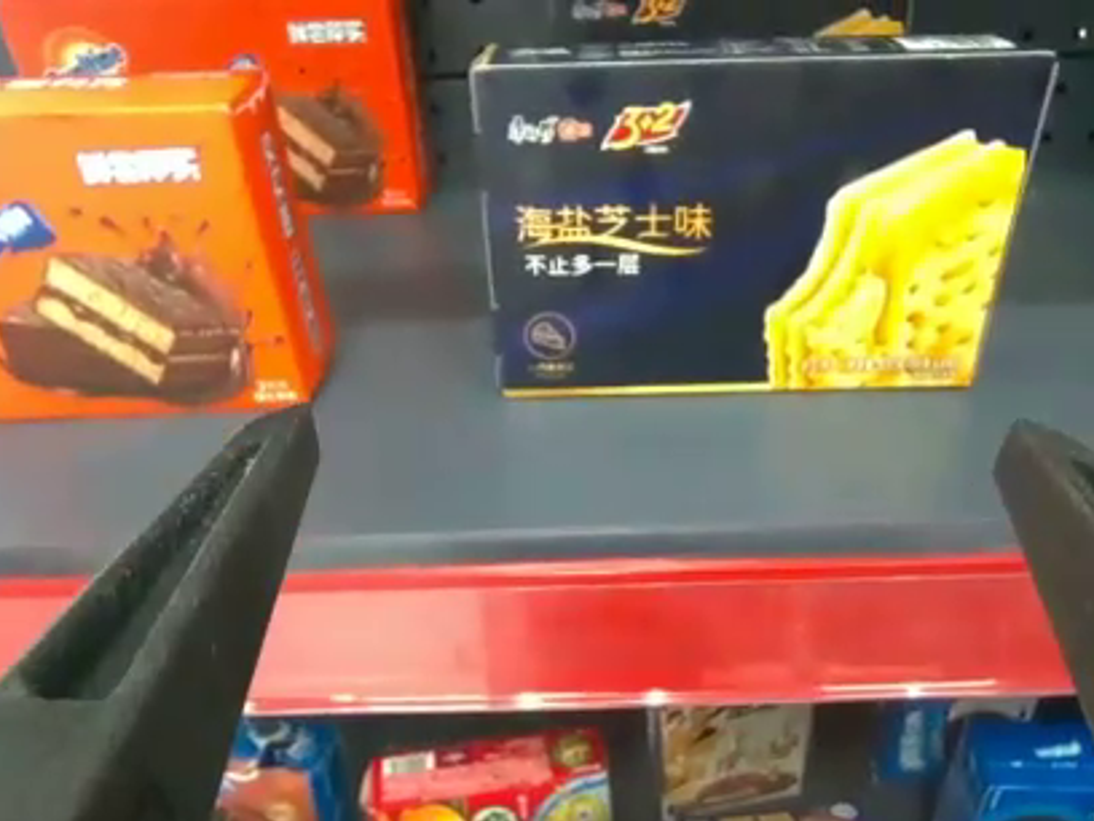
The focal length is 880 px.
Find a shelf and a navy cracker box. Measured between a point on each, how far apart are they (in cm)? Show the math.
Shelf: at (618, 470), depth ≈ 26.6 cm
Navy cracker box: at (765, 221), depth ≈ 26.0 cm
Difference across the image ≈ 8.6 cm
Depth difference = 26.6 − 26.0 = 0.6 cm
Distance = √(difference across the image² + depth difference²) = √(8.6² + 0.6²) = 8.6 cm
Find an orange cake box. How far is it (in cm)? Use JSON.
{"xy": [25, 248], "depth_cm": 26.2}
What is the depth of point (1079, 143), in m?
0.477
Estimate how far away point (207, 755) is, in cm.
9.0
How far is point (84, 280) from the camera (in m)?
0.268
